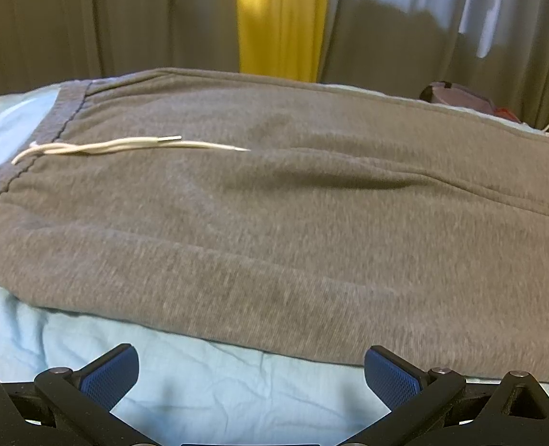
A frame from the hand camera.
depth at pixel (83, 170): 351 mm
pixel (365, 223) distance from lens: 316 mm
camera range to pixel (256, 242): 292 mm
camera-nearest of pixel (174, 194) and pixel (14, 87): pixel (174, 194)
sensor-to-pixel (109, 181) distance: 340 mm
distance from camera to pixel (187, 4): 1008 mm
measured distance pixel (256, 242) to pixel (14, 87): 1414 mm
